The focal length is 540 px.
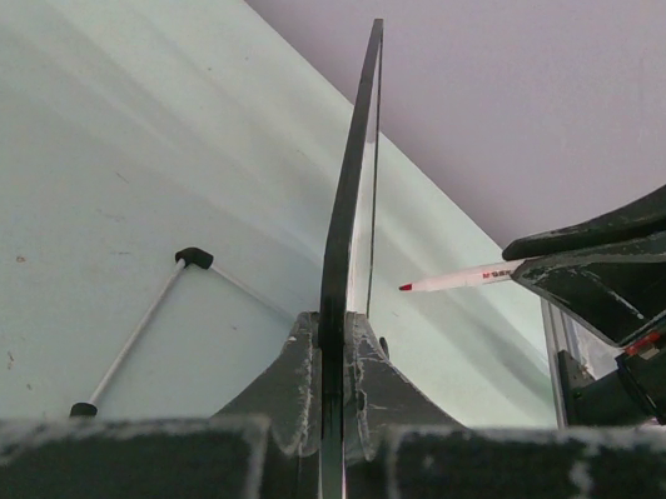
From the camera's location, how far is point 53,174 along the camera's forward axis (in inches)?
12.86

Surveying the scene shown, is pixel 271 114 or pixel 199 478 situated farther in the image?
pixel 271 114

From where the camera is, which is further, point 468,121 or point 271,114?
point 468,121

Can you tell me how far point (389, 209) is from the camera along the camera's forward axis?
2.083ft

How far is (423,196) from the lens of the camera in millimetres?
738

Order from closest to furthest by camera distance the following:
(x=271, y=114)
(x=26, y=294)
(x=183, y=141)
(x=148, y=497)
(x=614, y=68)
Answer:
(x=148, y=497) → (x=26, y=294) → (x=183, y=141) → (x=271, y=114) → (x=614, y=68)

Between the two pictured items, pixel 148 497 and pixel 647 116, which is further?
pixel 647 116

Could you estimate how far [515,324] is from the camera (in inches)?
26.28

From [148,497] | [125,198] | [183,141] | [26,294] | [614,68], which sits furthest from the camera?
[614,68]

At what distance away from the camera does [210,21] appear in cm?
63.2

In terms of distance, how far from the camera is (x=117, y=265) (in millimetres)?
315

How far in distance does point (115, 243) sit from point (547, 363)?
1.751ft

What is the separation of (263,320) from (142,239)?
0.095 meters

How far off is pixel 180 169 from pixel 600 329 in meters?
0.307

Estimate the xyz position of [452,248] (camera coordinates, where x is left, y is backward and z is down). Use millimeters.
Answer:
(-153, -687, -1)

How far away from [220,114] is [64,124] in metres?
0.171

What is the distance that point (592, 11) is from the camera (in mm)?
693

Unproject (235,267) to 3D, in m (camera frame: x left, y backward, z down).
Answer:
(0.069, -0.384, 0.013)

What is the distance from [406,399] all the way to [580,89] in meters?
0.771

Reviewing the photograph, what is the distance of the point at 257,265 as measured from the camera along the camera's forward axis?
0.400 m

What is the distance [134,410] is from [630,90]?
2.430 feet

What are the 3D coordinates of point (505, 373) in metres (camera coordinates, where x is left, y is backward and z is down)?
(-0.181, -0.561, 0.131)

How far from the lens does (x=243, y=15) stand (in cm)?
71.9
